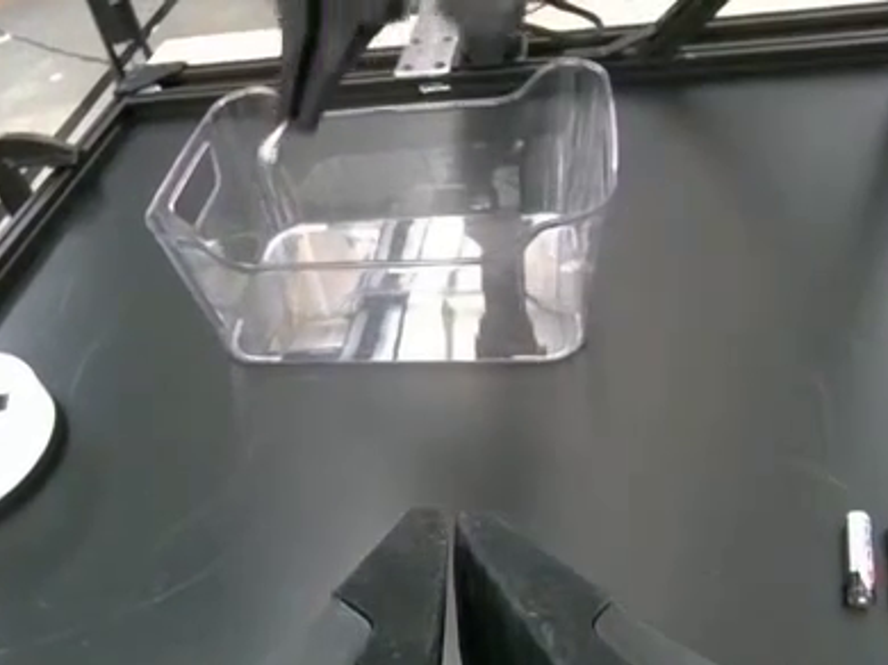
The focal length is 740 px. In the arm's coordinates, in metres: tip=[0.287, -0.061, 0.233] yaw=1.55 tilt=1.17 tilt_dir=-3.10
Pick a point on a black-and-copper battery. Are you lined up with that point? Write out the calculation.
Black-and-copper battery: pixel (857, 522)
Where the gripper would land if lowered vertically: below the picture
Offset right in the picture ≈ 0.188 m
Offset up in the picture ≈ 0.153 m
Picture right, in the arm's axes = (cos(yaw), sin(yaw)) = (cos(1.55), sin(1.55)) = (0.021, 1.000)
Picture up, in the arm's axes = (-sin(yaw), cos(yaw)) = (-1.000, 0.021)
Move = offset right * picture right + offset up * picture up = 0.188 * (0.021, 1.000) + 0.153 * (-1.000, 0.021) = (-0.149, 0.191) m
Target = tip + move = (0.287, -0.061) + (-0.149, 0.191) = (0.138, 0.130) m
Length of the move = sqrt((-0.149)^2 + 0.191^2) = 0.242 m
Lined up (within 0.02 m)? 0.242 >= 0.02, so no
